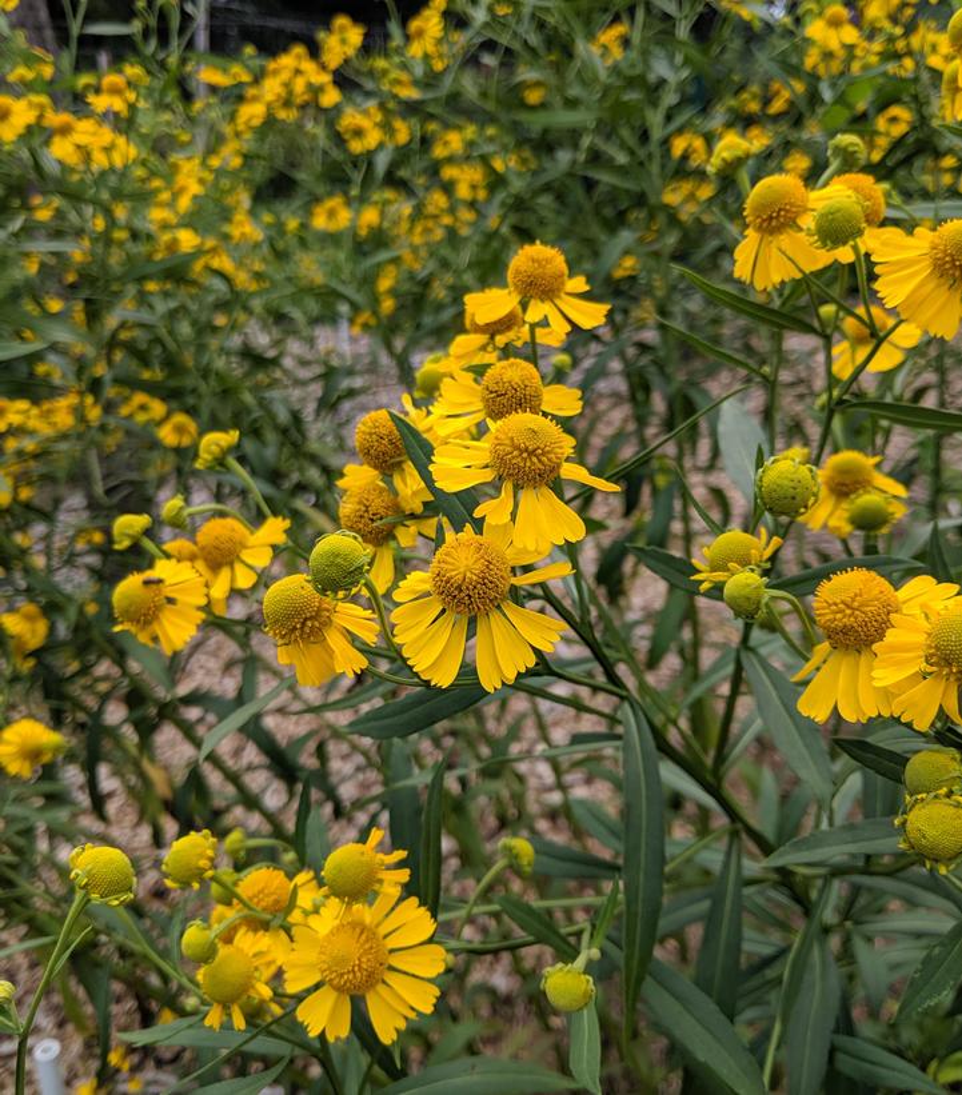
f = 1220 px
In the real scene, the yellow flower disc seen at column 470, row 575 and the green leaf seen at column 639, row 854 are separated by 6.9 cm, point to point.
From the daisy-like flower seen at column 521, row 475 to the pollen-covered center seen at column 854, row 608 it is 6.6 cm.
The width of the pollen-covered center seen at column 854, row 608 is 1.5 cm.
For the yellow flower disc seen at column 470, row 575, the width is 1.5 cm.
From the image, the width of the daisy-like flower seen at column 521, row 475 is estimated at 2.9 cm.
